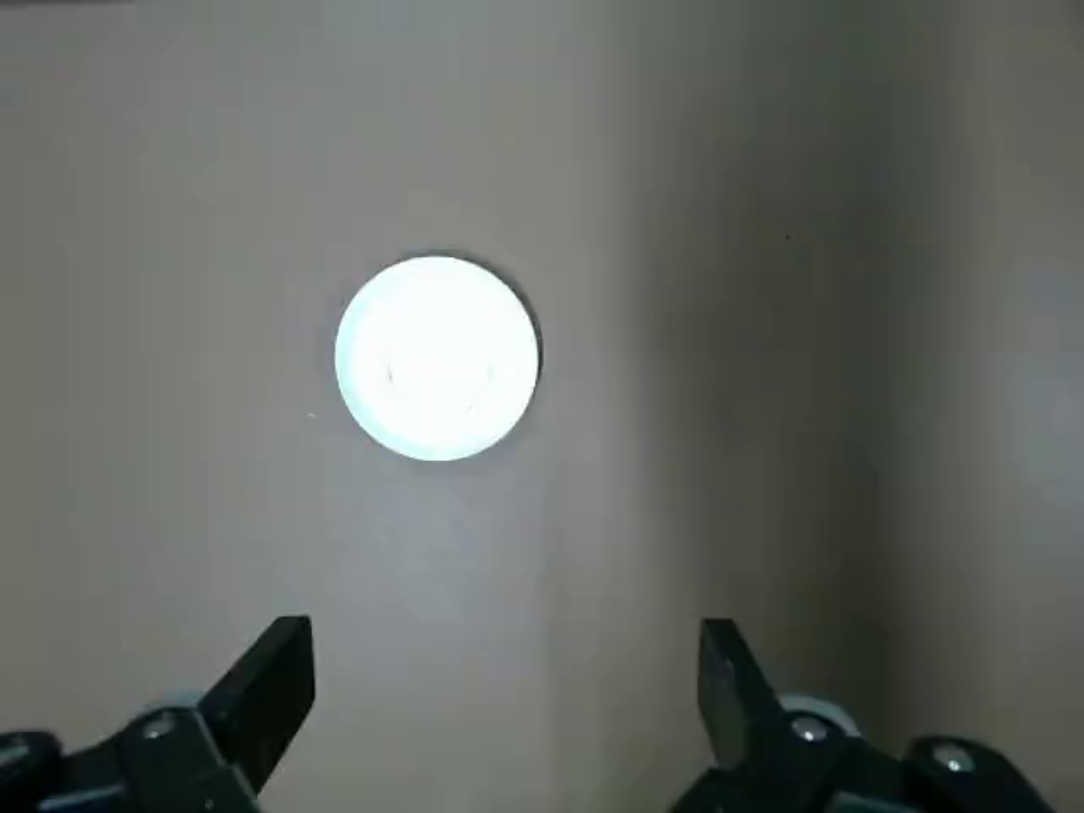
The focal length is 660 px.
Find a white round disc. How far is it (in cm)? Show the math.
Pixel: (434, 342)
Edge pixels: (436, 256), (436, 459)
Size in pixels = 459 - 256 = 203 px
Real size ≈ 18.5 cm
Depth = focal length · real size / size in pixels = 660 · 18.5 / 203 = 60.1 cm
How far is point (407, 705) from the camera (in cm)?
65.0
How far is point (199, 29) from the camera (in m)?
0.584
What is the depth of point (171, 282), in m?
0.610
